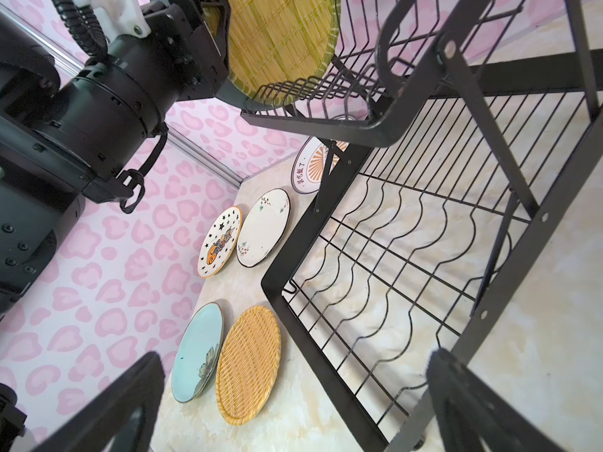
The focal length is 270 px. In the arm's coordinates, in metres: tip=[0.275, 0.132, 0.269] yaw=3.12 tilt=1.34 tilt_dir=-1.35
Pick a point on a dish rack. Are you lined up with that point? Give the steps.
Dish rack: at (454, 226)
Spot straight below the gripper: (510, 435)
Offset right in the picture: about 0.039 m, after correcting for the viewing angle (in raw pixels, the point is left of the landing spot)
Offset up in the picture: about 0.178 m
Picture right, in the arm's axes = (cos(yaw), sin(yaw)) = (cos(3.12), sin(3.12)) = (-1.000, 0.022)
Picture up, in the arm's axes = (-sin(yaw), cos(yaw)) = (-0.022, -1.000)
Move = offset right * picture right + offset up * picture up = 0.039 * (-1.000, 0.022) + 0.178 * (-0.022, -1.000) = (-0.043, -0.177) m
Target = tip + move = (0.275, 0.132) + (-0.043, -0.177) = (0.232, -0.045) m
Length of the move = sqrt((-0.043)^2 + (-0.177)^2) = 0.182 m
Lined up (within 0.02 m)? 0.182 >= 0.02, so no
